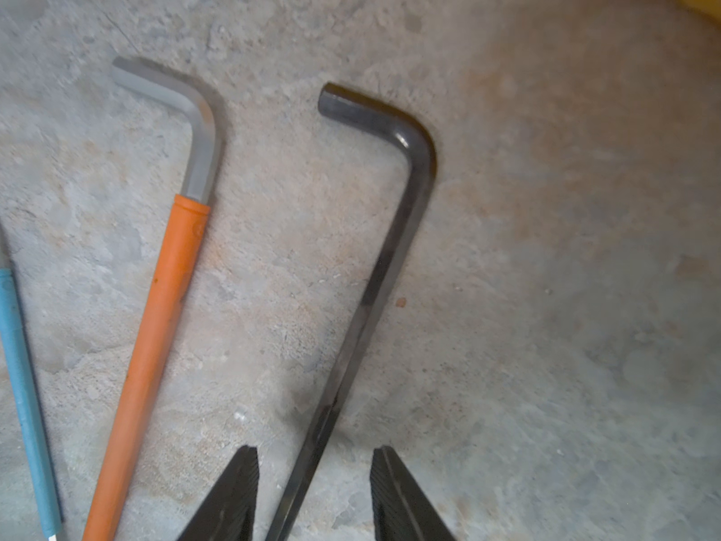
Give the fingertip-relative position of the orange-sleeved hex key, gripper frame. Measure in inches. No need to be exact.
left 2; up 4; forward 2
